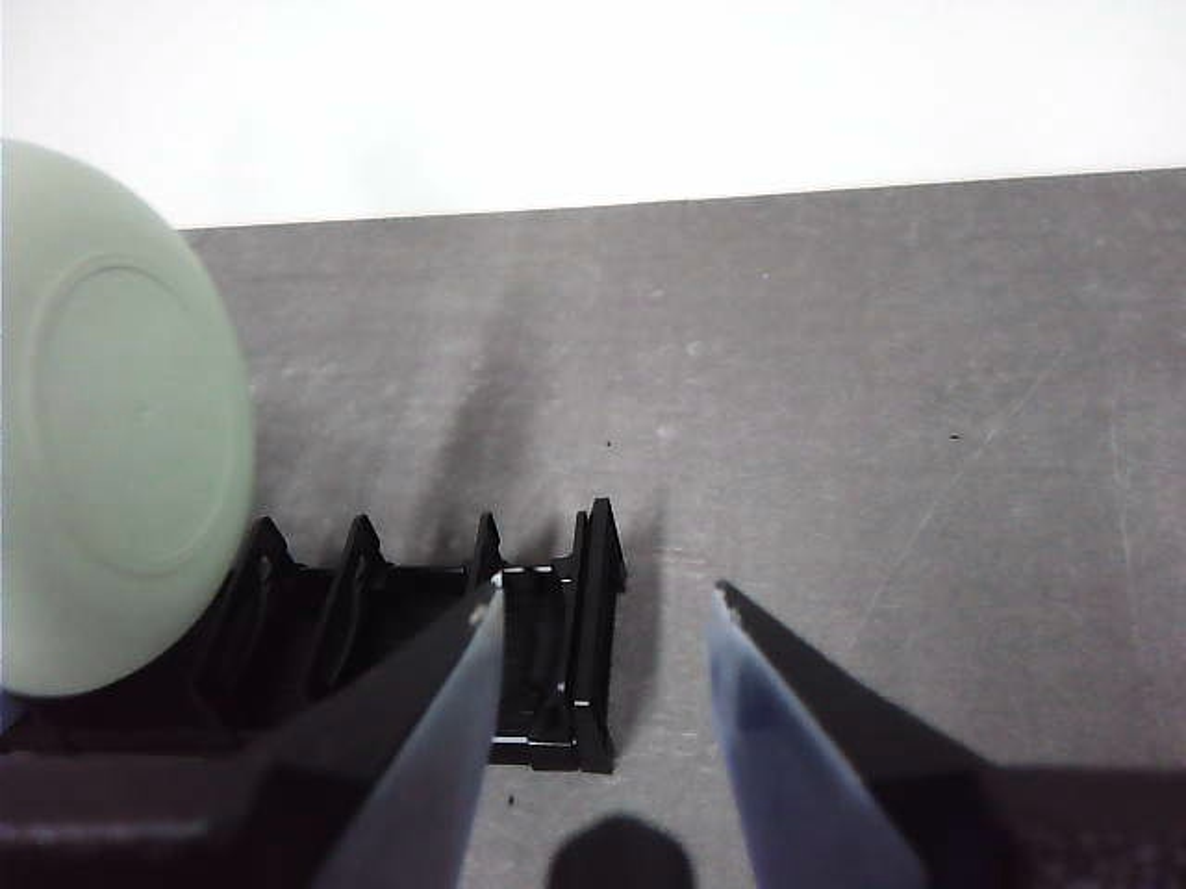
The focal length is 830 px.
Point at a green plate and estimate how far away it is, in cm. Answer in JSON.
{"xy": [112, 417], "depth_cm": 30.4}
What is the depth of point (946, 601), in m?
0.465
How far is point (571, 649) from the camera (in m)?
0.391
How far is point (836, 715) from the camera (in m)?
0.088
